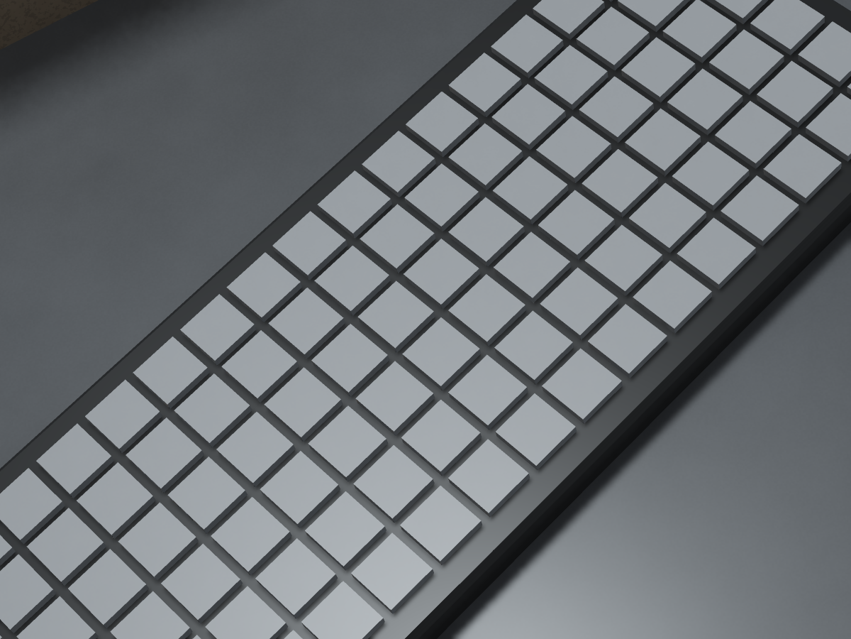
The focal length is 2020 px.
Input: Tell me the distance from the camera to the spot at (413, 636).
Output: 54.5 centimeters
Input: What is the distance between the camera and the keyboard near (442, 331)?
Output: 58.6 centimeters
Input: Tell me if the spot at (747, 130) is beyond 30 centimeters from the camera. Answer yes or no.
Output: yes
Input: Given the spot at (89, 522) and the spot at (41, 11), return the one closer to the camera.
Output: the spot at (89, 522)
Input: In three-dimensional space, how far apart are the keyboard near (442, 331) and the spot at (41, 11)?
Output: 19.7 centimeters
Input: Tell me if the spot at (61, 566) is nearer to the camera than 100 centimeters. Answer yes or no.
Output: yes
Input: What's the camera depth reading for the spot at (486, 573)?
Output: 55.4 centimeters
